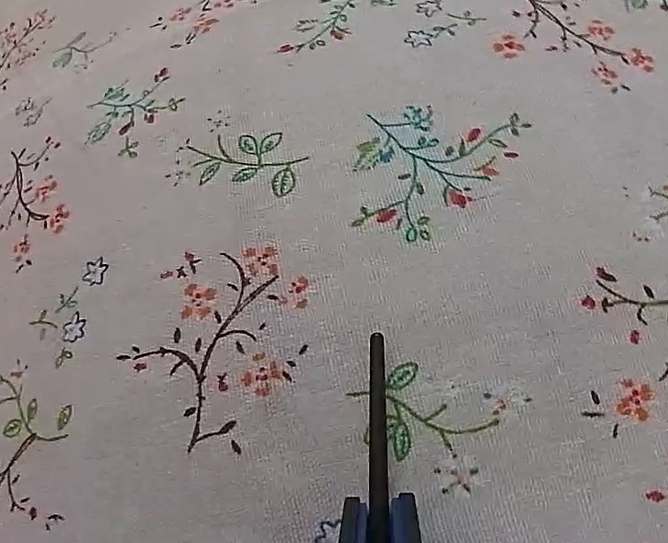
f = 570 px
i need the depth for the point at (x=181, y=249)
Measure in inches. Approx. 6.3 in
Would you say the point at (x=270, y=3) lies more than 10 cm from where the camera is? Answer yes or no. Yes
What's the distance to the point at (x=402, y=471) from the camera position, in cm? Approx. 12.2 cm
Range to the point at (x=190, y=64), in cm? Approx. 19.9 cm
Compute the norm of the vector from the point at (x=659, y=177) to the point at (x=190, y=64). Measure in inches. Approx. 6.4 in
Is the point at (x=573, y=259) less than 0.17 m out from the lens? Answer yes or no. Yes
